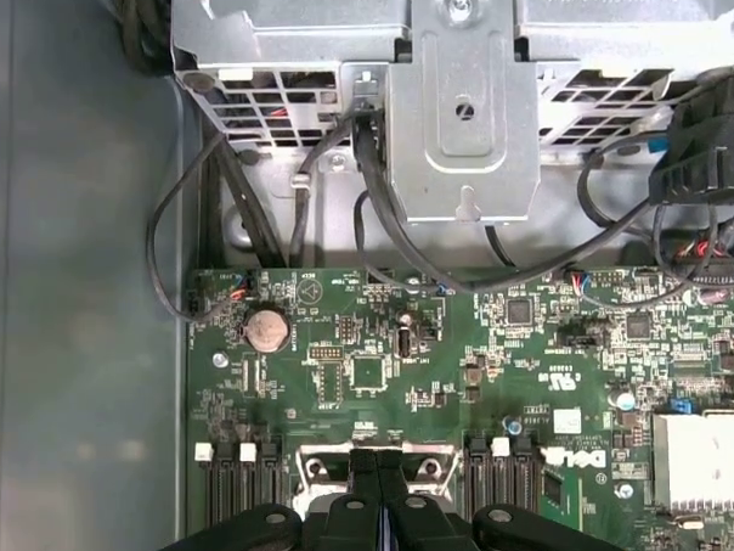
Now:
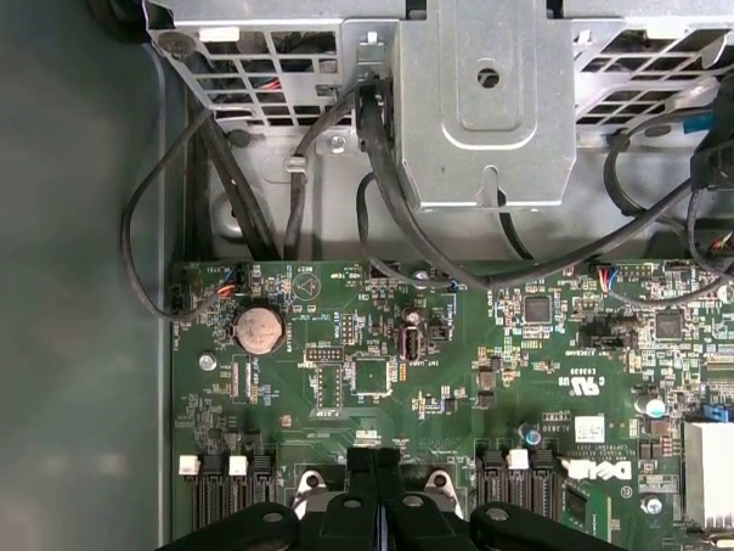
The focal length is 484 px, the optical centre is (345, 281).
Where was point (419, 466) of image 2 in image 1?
[413, 454]
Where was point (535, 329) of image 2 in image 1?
[517, 329]
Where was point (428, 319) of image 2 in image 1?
[419, 320]
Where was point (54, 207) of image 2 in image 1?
[94, 221]
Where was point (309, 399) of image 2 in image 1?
[312, 393]
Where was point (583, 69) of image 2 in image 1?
[553, 100]
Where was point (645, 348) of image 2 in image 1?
[617, 347]
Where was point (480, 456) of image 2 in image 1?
[467, 445]
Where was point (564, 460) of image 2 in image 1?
[543, 448]
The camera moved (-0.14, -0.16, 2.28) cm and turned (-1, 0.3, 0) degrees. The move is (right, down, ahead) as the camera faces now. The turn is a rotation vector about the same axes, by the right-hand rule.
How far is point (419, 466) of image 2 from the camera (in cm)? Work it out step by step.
Same point in image 1: (413, 454)
Lens distortion: small
With the camera's turn undone = (413, 454) rotated by (1, -0.3, 0) degrees = (410, 444)
Shift in y = 444 - 466 = -22 px
Pixels from centre = 444 - 281 = 163 px
Depth = (focal length * move down - pixels from centre * move ahead) / shift = (484 * (-0.16) - 163 * 2.28) / (-22) = (-77.44 - 371.64) / (-22) = -449.08 / (-22) = 20.4 cm
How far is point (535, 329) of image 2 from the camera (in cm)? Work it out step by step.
Same point in image 1: (517, 329)
Lens distortion: small
With the camera's turn undone = (517, 329) rotated by (1, -0.3, 0) degrees = (514, 320)
Shift in x = 514 - 535 = -21 px
Pixels from centre = 514 - 345 = 169 px
Depth = (focal length * move right - pixels from centre * move ahead) / shift = (484 * (-0.14) - 169 * 2.28) / (-21) = (-67.76 - 385.32) / (-21) = -453.08 / (-21) = 21.6 cm
